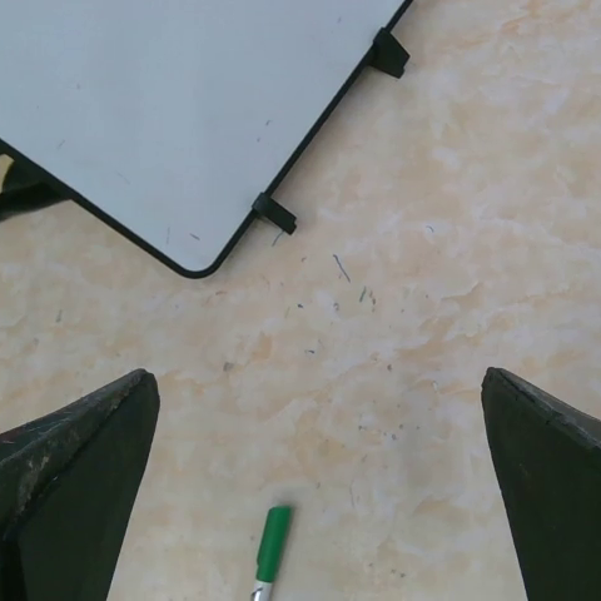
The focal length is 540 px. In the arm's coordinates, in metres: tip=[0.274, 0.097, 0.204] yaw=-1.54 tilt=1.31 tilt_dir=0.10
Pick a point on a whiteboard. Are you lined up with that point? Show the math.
Whiteboard: pixel (159, 99)
Where the gripper would land, going straight down: (408, 471)
Gap right in the image ≈ -0.127 m
Gap up in the image ≈ 0.211 m
Image right, in the arm's axes = (cos(yaw), sin(yaw)) = (cos(-1.54), sin(-1.54)) = (0.031, -1.000)
Image up, in the arm's axes = (-sin(yaw), cos(yaw)) = (1.000, 0.031)
Move = gap right × image right + gap up × image up = -0.127 × (0.031, -1.000) + 0.211 × (1.000, 0.031) = (0.207, 0.134) m
Target = tip + move = (0.274, 0.097) + (0.207, 0.134) = (0.481, 0.231) m
Length of the move = √(0.207² + 0.134²) = 0.247 m
Lined up (within 0.02 m)? 0.247 ≥ 0.02, so no
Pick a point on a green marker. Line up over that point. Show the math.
Green marker: pixel (277, 525)
Where the gripper would land, going straight down: (408, 471)
Gap right in the image ≈ -0.078 m
Gap up in the image ≈ -0.030 m
Image right, in the arm's axes = (cos(yaw), sin(yaw)) = (cos(-1.54), sin(-1.54)) = (0.031, -1.000)
Image up, in the arm's axes = (-sin(yaw), cos(yaw)) = (1.000, 0.031)
Move = gap right × image right + gap up × image up = -0.078 × (0.031, -1.000) + (-0.030) × (1.000, 0.031) = (-0.032, 0.077) m
Target = tip + move = (0.274, 0.097) + (-0.032, 0.077) = (0.242, 0.174) m
Length of the move = √((-0.032)² + 0.077²) = 0.083 m
Lined up before moving (within 0.02 m)? 0.083 ≥ 0.02, so no
